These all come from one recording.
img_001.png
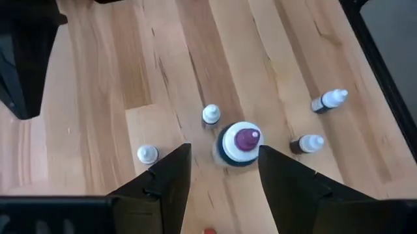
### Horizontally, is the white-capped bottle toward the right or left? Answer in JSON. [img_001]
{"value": "right"}

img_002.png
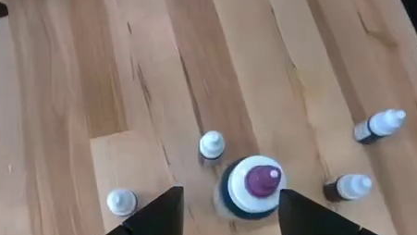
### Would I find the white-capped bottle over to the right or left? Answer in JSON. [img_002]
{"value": "right"}

